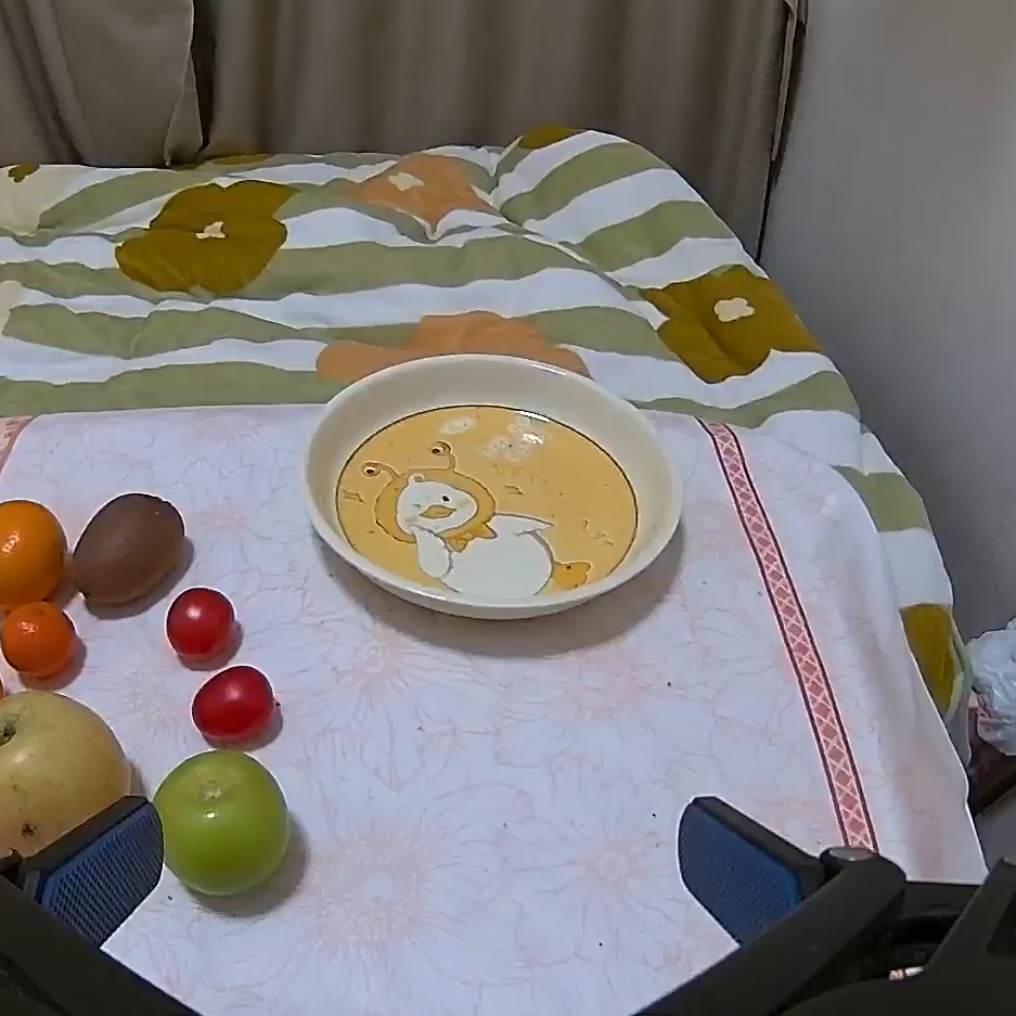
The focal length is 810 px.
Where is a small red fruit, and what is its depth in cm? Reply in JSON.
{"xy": [236, 702], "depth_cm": 33.4}
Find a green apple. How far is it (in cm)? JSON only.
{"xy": [218, 805], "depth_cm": 27.9}
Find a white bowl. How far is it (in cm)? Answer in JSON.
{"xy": [429, 383], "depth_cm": 47.8}
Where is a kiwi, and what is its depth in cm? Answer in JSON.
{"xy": [128, 550], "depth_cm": 38.0}
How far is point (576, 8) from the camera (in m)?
1.084
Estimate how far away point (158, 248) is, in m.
1.005
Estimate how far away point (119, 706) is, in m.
0.357
